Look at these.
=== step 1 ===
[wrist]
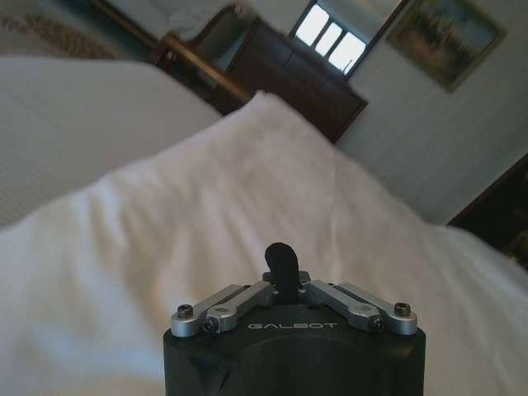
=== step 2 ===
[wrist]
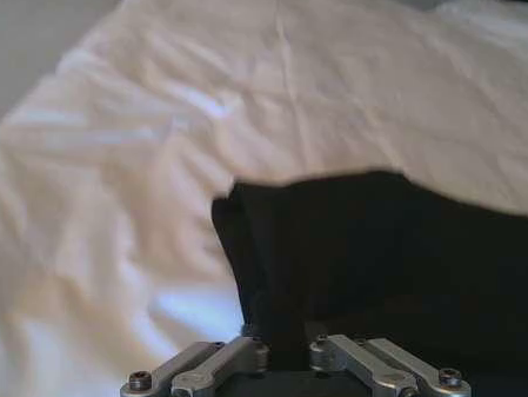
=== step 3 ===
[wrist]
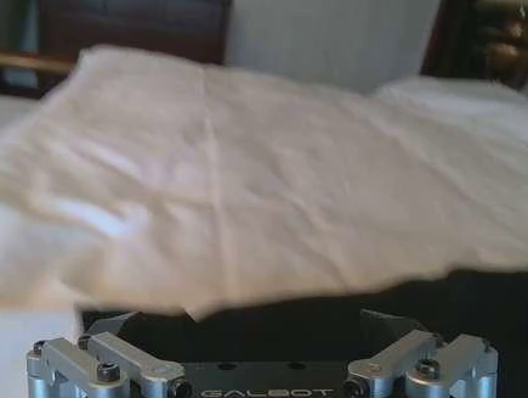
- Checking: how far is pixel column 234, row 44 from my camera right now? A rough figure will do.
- Approximately 3503 mm.
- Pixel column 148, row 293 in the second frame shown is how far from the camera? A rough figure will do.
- Pixel column 148, row 293 in the second frame shown sits about 287 mm away.
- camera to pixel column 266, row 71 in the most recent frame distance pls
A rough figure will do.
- 3609 mm or so.
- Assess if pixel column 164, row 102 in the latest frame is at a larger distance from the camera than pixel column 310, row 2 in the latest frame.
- No.
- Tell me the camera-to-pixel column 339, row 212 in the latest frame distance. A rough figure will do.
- Somewhere near 547 mm.
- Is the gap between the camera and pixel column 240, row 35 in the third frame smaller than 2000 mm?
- No.
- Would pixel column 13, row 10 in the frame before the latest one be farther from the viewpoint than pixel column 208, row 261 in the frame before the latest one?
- Yes.
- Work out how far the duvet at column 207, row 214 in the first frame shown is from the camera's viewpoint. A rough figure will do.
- The duvet at column 207, row 214 in the first frame shown sits about 397 mm away.
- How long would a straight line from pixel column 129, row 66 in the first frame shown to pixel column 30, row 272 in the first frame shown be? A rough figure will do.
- They're about 1176 mm apart.
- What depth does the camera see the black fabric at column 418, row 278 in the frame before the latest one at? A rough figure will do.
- It's roughly 330 mm from the lens.
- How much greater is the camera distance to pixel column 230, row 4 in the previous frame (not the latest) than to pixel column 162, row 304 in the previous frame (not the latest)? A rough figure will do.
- Depth difference is 674 mm.
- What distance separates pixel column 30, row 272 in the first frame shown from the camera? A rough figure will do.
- 210 mm or so.
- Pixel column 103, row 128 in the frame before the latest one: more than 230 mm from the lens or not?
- Yes.
